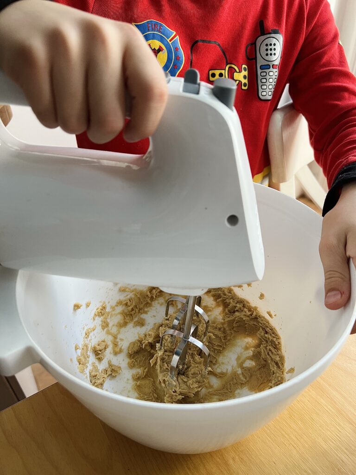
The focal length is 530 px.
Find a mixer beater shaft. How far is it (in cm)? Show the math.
Position in the image: (186, 332)
Edge pixels: (174, 378), (190, 295)
Size in pixels = √((190 - 174)² + (378 - 295)²) = 85 px
True size ≈ 6.5 cm
Depth = focal length × true size / size in pixels = 530 × 6.5 / 85 = 40.5 cm
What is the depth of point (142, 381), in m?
0.426
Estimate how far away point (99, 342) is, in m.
0.449
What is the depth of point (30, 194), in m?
0.321
